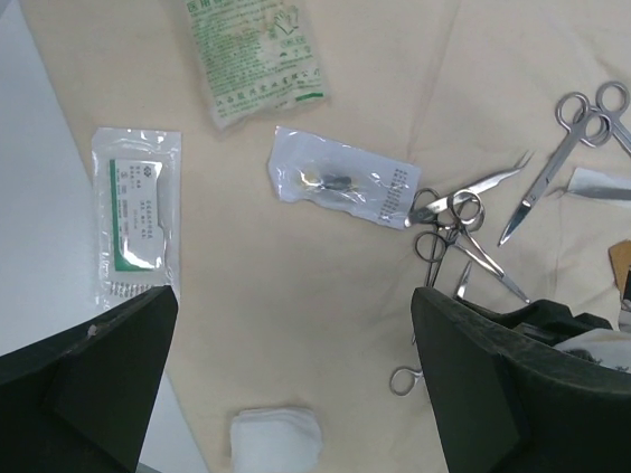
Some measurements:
camera range to the suture packet at [137, 217]	310 millimetres
point [265, 209] or point [568, 311] in front	point [568, 311]
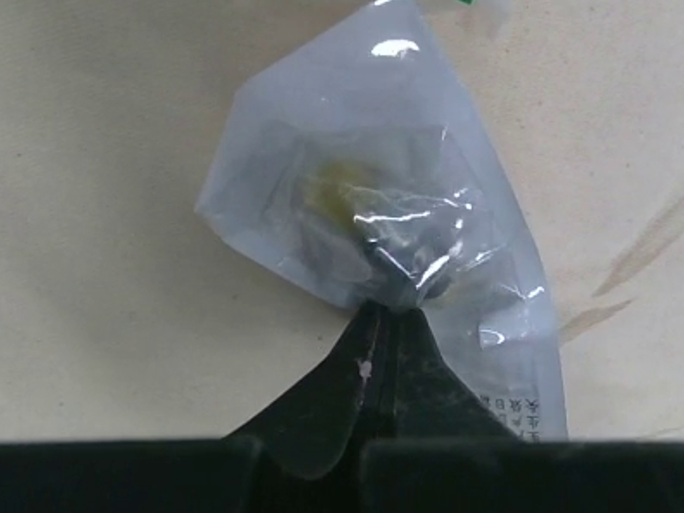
camera range to point [139, 446]	36 millimetres
point [247, 4] or point [180, 337] in front	point [247, 4]
